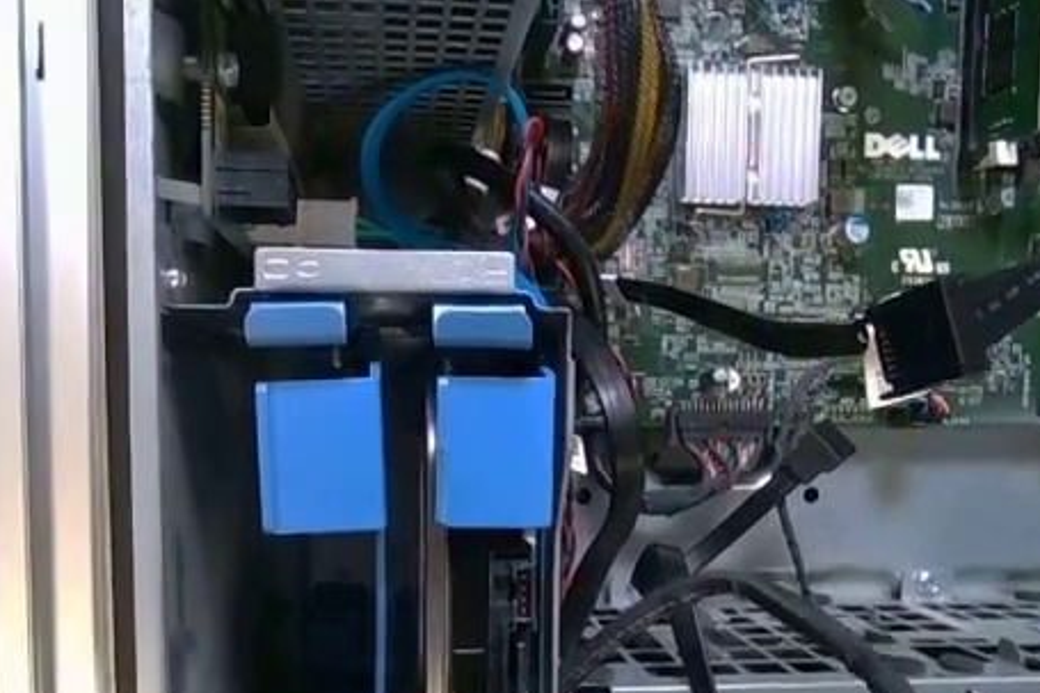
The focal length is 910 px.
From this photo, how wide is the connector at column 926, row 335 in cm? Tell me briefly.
The connector at column 926, row 335: about 1.6 cm.
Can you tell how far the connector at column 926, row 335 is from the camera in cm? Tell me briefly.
The depth is 12.4 cm.
